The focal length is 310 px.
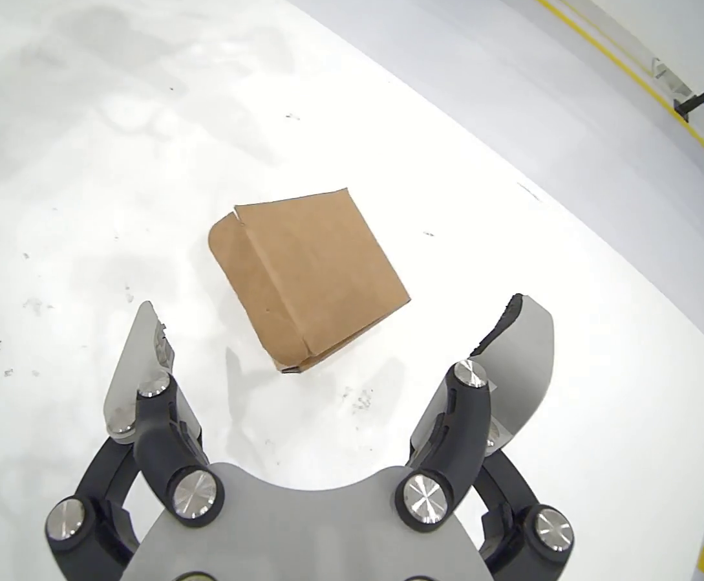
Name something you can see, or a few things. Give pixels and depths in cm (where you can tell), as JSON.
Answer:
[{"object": "tabletop", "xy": [509, 243], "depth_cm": 33.0}, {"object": "carton", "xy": [309, 275]}]

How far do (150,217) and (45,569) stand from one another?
24.3 centimetres

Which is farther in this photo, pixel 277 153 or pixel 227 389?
pixel 277 153

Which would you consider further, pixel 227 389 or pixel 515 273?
pixel 515 273

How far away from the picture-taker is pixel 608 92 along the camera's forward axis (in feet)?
5.814

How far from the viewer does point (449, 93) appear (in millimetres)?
1355

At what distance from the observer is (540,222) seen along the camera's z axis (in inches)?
13.85

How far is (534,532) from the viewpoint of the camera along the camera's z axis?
0.071 metres

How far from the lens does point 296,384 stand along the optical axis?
0.759 ft

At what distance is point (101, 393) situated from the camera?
19.1 centimetres

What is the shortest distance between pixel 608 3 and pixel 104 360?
10.026 ft

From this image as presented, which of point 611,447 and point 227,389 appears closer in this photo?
point 227,389

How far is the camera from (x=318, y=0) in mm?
1288

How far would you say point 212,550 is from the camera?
5.0cm

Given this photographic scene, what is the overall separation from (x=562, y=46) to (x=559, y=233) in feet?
7.170

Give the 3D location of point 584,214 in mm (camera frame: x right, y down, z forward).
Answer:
(1026, -333, 1425)

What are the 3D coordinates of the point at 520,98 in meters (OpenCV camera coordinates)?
(0.799, -0.915, 1.497)
